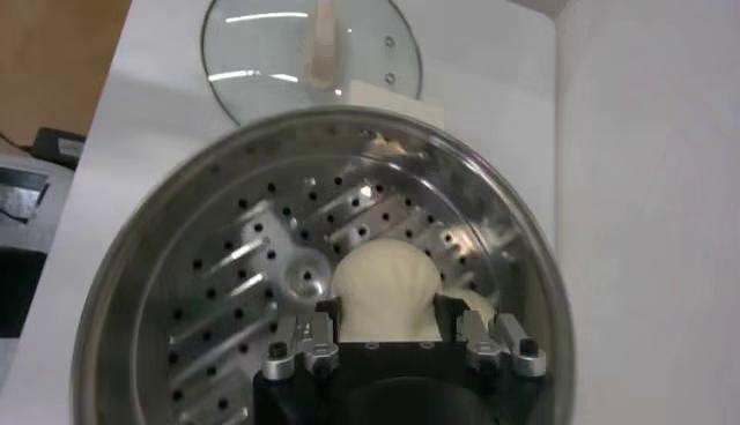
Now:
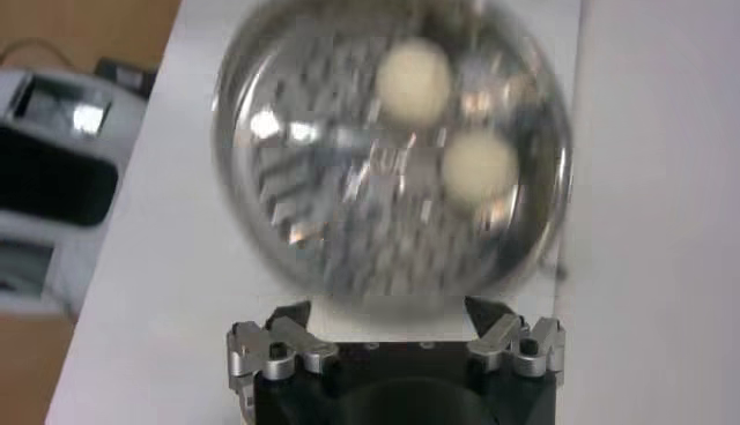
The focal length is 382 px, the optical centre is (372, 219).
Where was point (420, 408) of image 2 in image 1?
on the gripper
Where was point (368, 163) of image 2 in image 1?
hidden
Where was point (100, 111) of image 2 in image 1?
[36, 193]
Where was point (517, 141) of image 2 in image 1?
[499, 301]
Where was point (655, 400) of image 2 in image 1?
out of view
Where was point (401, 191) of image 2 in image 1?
hidden
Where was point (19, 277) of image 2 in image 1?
out of view
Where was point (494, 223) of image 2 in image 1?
hidden
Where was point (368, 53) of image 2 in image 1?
[310, 203]
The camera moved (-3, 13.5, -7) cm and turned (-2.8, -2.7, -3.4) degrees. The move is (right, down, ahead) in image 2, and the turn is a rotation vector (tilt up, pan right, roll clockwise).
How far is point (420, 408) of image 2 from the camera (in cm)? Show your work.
Match in image 1: it moves with the camera, so can't triangulate
Estimated depth ≈ 12.6 cm
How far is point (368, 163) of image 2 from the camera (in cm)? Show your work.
Match in image 1: hidden, so can't triangulate
Estimated depth ≈ 35.8 cm
